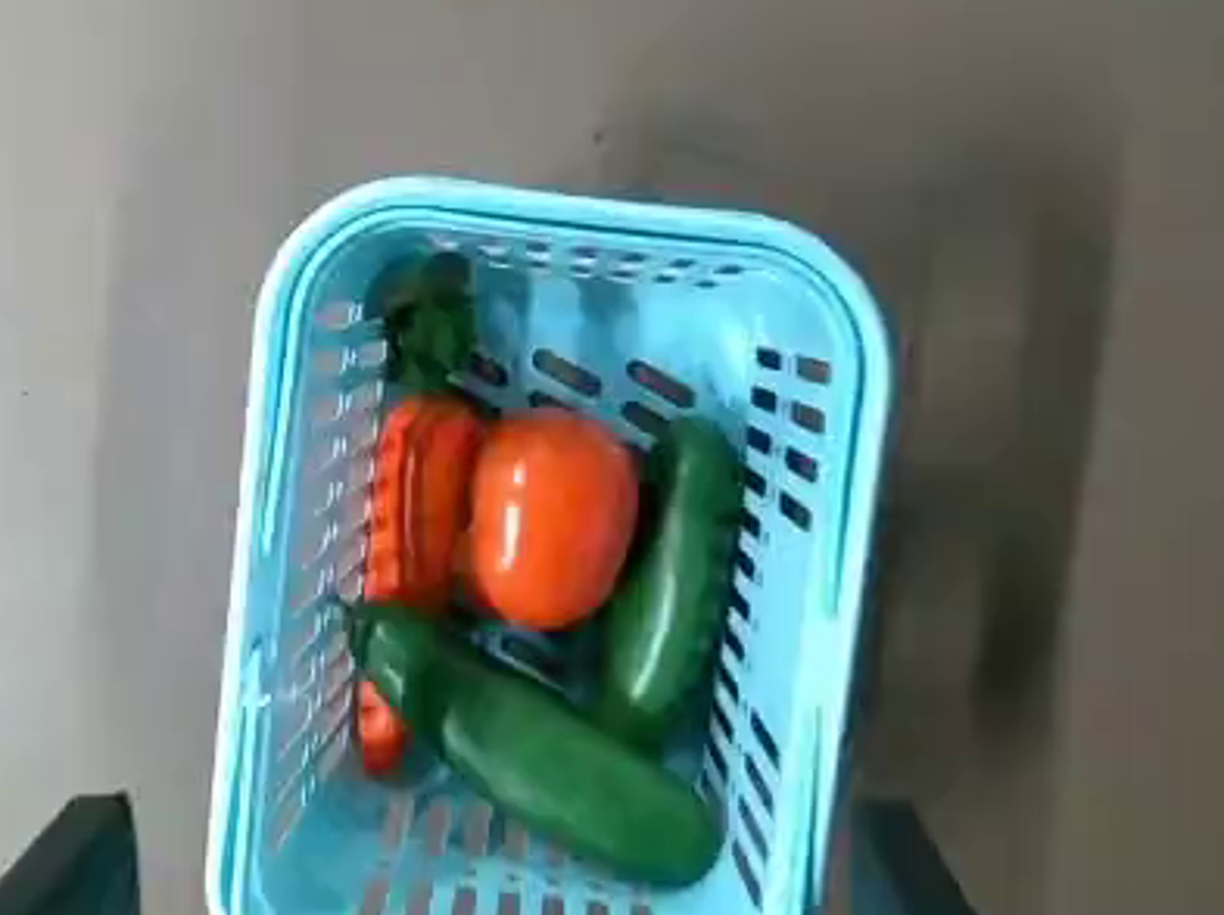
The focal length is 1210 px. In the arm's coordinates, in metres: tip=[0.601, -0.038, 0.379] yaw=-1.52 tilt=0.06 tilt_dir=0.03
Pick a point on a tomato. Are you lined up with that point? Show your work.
Tomato: at (555, 515)
Where the gripper would land: (548, 486)
Gap right in the picture ≈ 0.002 m
Gap up in the picture ≈ -0.011 m
Picture right, in the arm's axes = (cos(yaw), sin(yaw)) = (cos(-1.52), sin(-1.52)) = (0.051, -0.999)
Picture up, in the arm's axes = (-sin(yaw), cos(yaw)) = (0.999, 0.051)
Move = gap right × picture right + gap up × picture up = 0.002 × (0.051, -0.999) + (-0.011) × (0.999, 0.051) = (-0.011, -0.003) m
Goal = tip + move = (0.601, -0.038) + (-0.011, -0.003) = (0.590, -0.041) m
Length of the move = √((-0.011)² + (-0.003)²) = 0.011 m
Lined up (within 0.02 m)? 0.011 < 0.02, so yes
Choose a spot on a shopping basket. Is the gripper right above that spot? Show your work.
Shopping basket: at (814, 567)
Where the gripper would land: (548, 486)
Gap right in the picture ≈ 0.088 m
Gap up in the picture ≈ -0.019 m
Picture right, in the arm's axes = (cos(yaw), sin(yaw)) = (cos(-1.52), sin(-1.52)) = (0.051, -0.999)
Picture up, in the arm's axes = (-sin(yaw), cos(yaw)) = (0.999, 0.051)
Move = gap right × picture right + gap up × picture up = 0.088 × (0.051, -0.999) + (-0.019) × (0.999, 0.051) = (-0.014, -0.089) m
Goal = tip + move = (0.601, -0.038) + (-0.014, -0.089) = (0.587, -0.127) m
Length of the move = √((-0.014)² + (-0.089)²) = 0.090 m
Lined up (within 0.02 m)? 0.090 ≥ 0.02, so no
